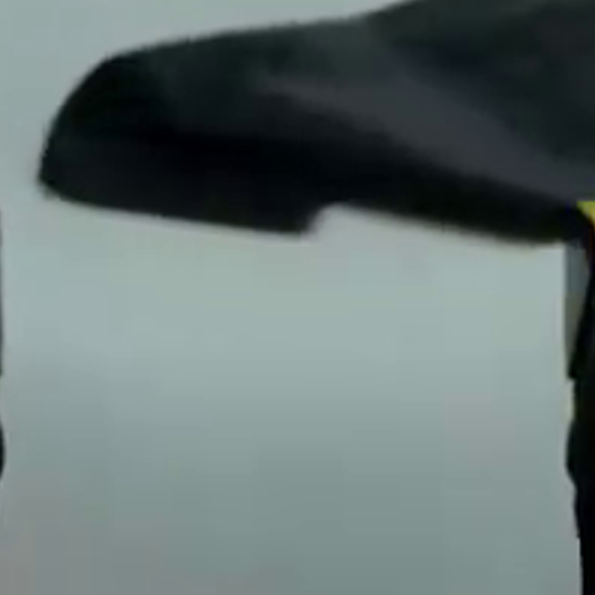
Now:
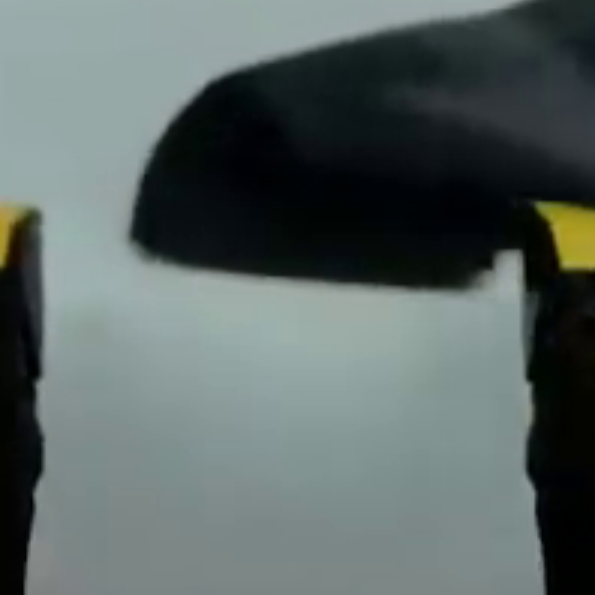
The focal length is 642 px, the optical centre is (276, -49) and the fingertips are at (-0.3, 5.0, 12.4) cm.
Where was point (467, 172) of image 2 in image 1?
[319, 150]
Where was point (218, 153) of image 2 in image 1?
[106, 119]
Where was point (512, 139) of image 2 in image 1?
[359, 125]
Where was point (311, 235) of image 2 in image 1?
[182, 191]
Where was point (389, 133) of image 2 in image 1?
[251, 113]
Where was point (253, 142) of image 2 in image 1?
[135, 111]
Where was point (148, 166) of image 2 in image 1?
[52, 128]
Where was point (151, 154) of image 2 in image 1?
[55, 119]
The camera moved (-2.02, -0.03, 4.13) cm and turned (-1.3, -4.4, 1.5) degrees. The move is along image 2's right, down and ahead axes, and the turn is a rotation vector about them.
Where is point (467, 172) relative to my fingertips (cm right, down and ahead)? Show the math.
Same point in image 1: (319, 150)
Lens distortion: too large to triangulate
Estimated depth ≈ 13.9 cm
Right of the camera ≈ 4.5 cm
Down from the camera ≈ 5.2 cm
Offset = (right, down, depth) - fingertips = (4.5, 5.2, 13.9) - (-0.3, 5.0, 12.4) = (4.8, 0.2, 1.5) cm
Between the fingers? maybe
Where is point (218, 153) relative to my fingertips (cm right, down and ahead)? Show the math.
Same point in image 1: (106, 119)
Lens distortion: too large to triangulate
Estimated depth ≈ 14.2 cm
Right of the camera ≈ -1.3 cm
Down from the camera ≈ 4.7 cm
Offset = (right, down, depth) - fingertips = (-1.3, 4.7, 14.2) - (-0.3, 5.0, 12.4) = (-1.0, -0.3, 1.8) cm
Between the fingers? no
